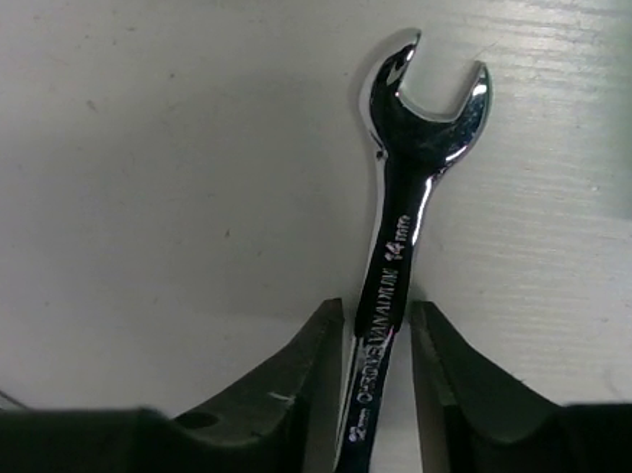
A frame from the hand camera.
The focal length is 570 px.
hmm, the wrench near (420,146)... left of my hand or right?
The wrench near (420,146) is positioned to the gripper's right.

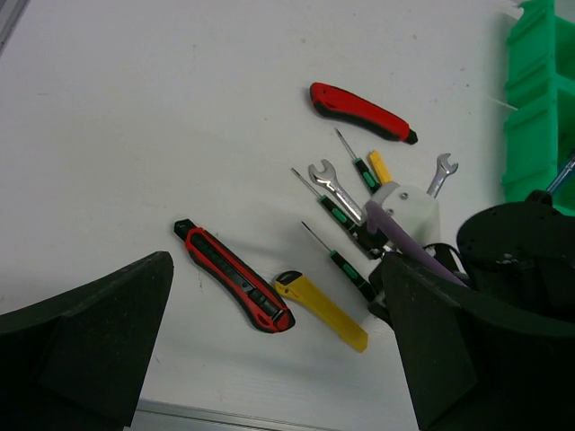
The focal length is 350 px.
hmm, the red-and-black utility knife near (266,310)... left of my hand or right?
The red-and-black utility knife near (266,310) is positioned to the gripper's left.

